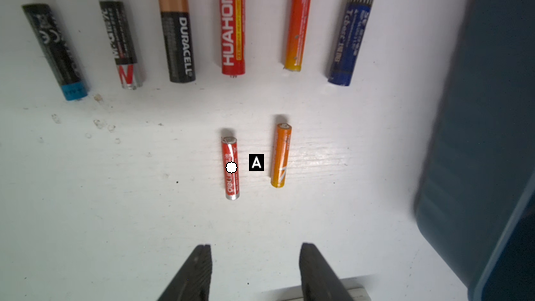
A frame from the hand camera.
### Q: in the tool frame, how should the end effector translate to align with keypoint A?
left by 0.018 m, up by 0.005 m

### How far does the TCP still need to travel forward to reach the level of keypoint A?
~0.055 m

